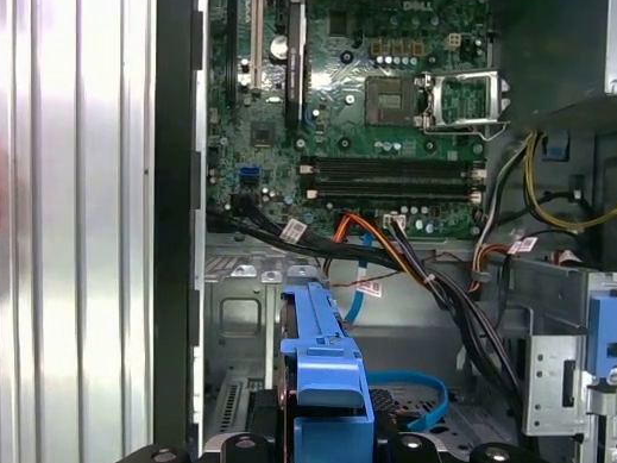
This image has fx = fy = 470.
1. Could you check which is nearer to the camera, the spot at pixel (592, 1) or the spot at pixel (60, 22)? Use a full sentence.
Comparing how far the spot at pixel (592, 1) and the spot at pixel (60, 22) are from the camera, the nearer is the spot at pixel (592, 1).
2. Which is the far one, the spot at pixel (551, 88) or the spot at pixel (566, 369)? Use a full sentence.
Comparing the spot at pixel (566, 369) and the spot at pixel (551, 88), the more distant object is the spot at pixel (551, 88).
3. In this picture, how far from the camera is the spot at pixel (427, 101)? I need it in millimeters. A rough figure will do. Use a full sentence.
Relative to the camera, the spot at pixel (427, 101) sits at a depth of 417 millimetres.
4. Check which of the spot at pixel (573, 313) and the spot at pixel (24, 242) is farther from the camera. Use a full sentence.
Between the spot at pixel (573, 313) and the spot at pixel (24, 242), the object deeper in the scene is the spot at pixel (24, 242).
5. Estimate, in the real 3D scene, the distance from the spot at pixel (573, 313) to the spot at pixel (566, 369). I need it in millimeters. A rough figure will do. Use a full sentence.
The segment joining the spot at pixel (573, 313) and the spot at pixel (566, 369) has a length of 36 millimetres.
